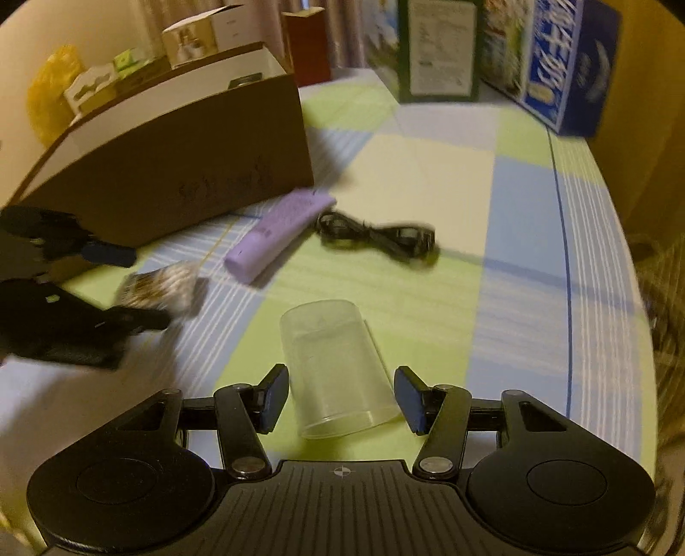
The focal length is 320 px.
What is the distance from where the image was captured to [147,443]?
0.057 metres

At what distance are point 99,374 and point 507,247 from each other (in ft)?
1.150

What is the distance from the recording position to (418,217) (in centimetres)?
26.1

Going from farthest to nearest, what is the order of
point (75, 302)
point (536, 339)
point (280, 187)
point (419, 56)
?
1. point (419, 56)
2. point (280, 187)
3. point (536, 339)
4. point (75, 302)

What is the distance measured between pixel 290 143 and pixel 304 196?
0.051 meters

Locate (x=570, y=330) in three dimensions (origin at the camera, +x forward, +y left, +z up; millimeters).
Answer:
(187, -163, -25)

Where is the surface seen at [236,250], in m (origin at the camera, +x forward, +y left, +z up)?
(0.225, 0.077, 0.033)

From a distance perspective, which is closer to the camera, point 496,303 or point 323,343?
point 323,343

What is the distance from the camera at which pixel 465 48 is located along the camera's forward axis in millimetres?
317

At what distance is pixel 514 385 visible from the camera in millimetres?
173

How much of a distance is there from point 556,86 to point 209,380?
1.696 feet

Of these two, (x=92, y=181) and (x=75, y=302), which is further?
(x=92, y=181)

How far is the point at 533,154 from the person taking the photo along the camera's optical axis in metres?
0.310

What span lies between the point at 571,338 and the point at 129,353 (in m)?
0.333

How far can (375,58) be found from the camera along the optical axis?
0.462 metres

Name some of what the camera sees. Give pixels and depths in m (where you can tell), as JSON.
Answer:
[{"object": "black cable", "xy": [377, 238]}, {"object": "clear plastic cup", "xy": [338, 372]}, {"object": "purple tube", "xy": [278, 233], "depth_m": 0.239}]

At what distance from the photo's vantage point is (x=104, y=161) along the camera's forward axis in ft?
0.645

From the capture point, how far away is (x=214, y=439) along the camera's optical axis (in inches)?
6.34
